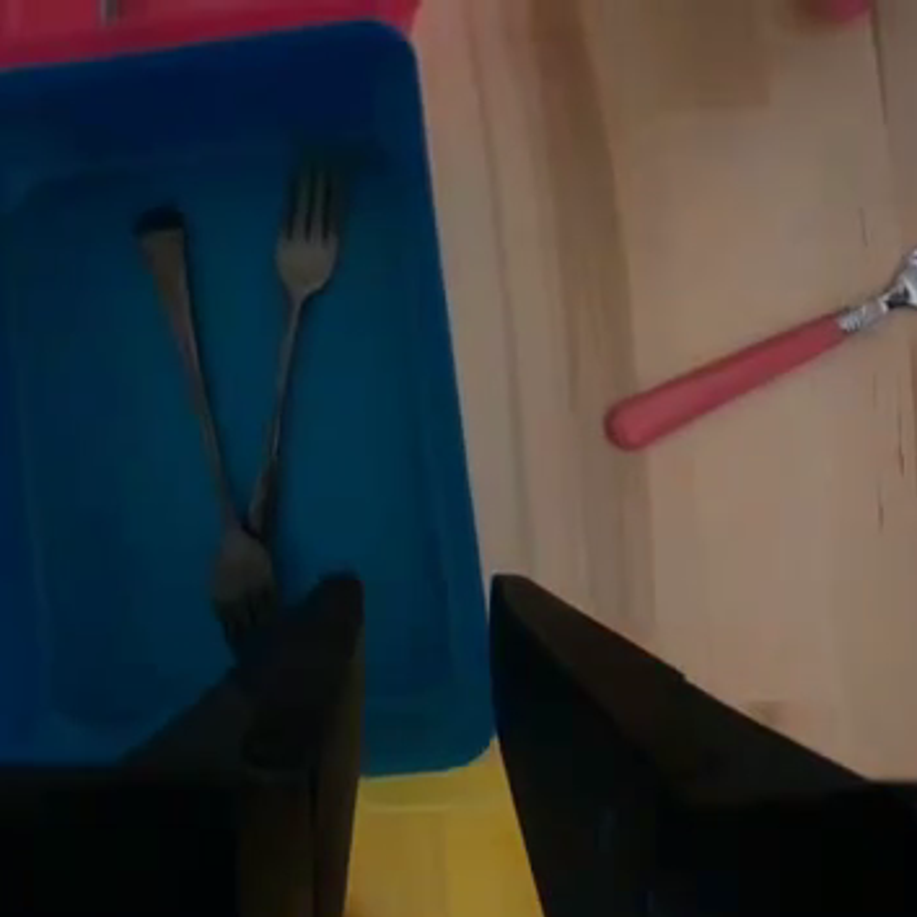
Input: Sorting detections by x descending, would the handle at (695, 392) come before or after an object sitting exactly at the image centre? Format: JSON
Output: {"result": "before"}
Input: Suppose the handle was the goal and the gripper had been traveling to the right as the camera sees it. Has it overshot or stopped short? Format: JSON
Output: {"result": "stopped short"}
